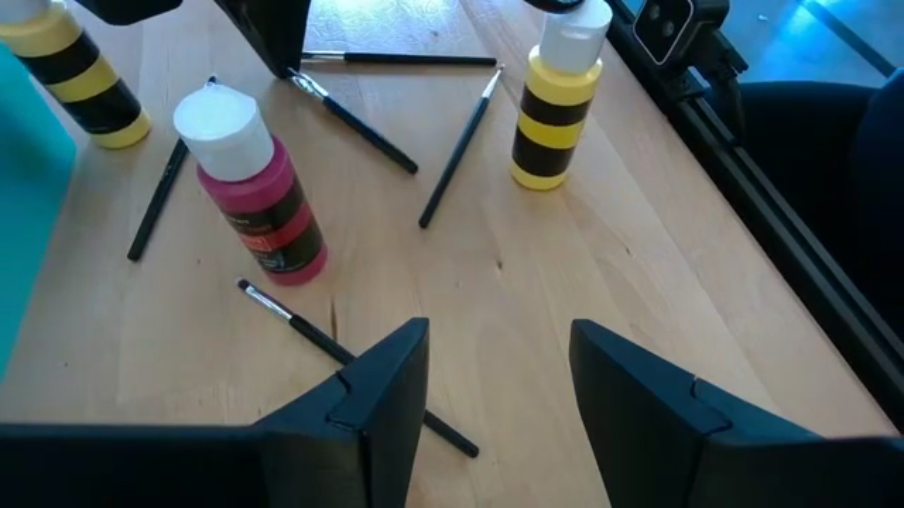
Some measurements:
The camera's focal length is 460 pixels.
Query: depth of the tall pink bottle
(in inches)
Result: 6.4
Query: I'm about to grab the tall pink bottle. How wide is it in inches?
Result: 1.3
